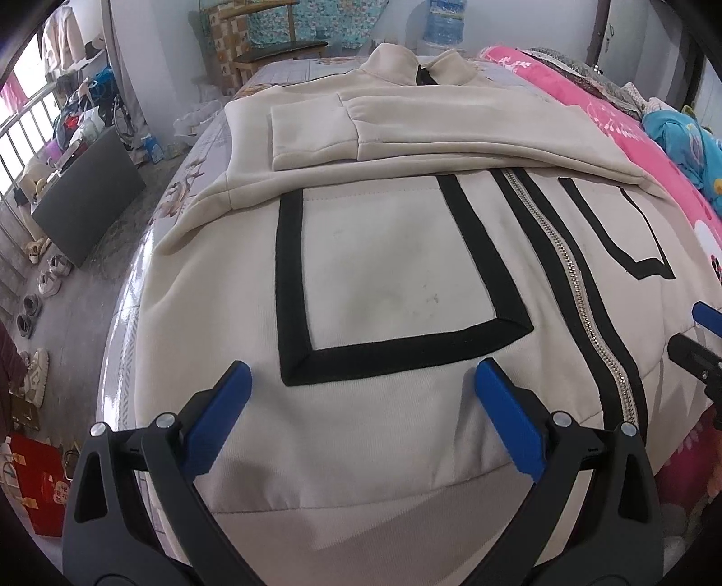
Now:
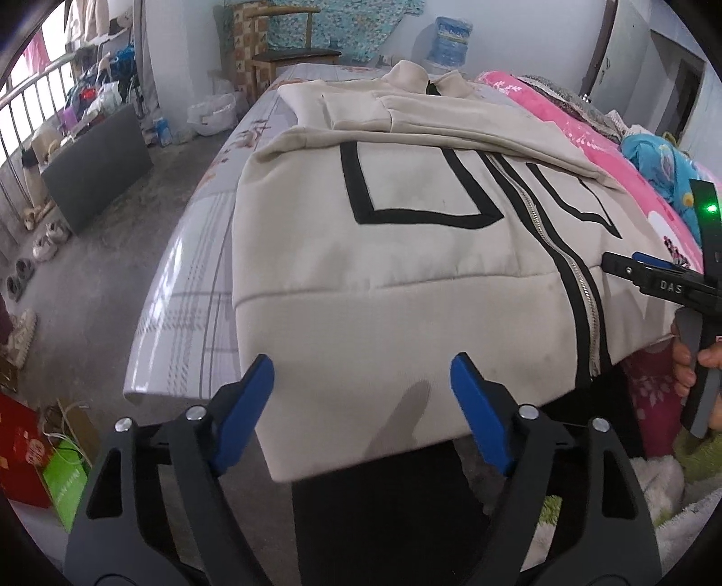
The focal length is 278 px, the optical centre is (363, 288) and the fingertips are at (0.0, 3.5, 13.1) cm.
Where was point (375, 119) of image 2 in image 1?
[334, 142]
